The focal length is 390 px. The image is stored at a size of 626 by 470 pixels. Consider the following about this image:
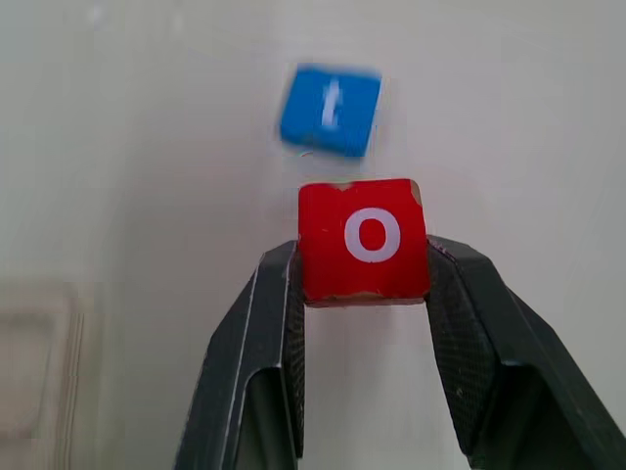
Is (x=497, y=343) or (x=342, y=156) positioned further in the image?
(x=342, y=156)

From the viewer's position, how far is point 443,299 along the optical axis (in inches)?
3.17

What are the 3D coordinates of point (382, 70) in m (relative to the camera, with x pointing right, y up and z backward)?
(0.028, 0.060, -0.142)

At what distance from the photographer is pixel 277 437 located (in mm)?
65

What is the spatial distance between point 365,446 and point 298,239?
0.171ft

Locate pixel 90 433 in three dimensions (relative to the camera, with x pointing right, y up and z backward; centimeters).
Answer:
(-6.0, -5.4, -10.4)

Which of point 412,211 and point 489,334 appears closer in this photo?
point 489,334

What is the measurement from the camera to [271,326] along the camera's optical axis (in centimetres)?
6.6

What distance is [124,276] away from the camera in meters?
0.119

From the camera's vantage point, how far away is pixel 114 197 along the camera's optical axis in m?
0.128

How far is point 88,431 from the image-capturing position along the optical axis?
0.342 ft

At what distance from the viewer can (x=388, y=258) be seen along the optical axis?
0.096 meters

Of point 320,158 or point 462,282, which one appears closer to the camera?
point 462,282

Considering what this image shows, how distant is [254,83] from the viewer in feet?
0.461

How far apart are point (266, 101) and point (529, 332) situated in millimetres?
111

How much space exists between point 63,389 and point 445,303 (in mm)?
105

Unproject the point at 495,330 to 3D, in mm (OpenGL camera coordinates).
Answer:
(30, -15, -62)

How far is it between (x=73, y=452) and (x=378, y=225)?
10.2 centimetres

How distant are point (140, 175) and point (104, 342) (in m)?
0.055

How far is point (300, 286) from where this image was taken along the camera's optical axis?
9.1cm

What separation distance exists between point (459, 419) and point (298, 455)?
0.031m

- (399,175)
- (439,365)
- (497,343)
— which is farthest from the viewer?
(399,175)

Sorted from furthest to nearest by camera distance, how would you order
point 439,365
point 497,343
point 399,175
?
point 399,175 → point 439,365 → point 497,343
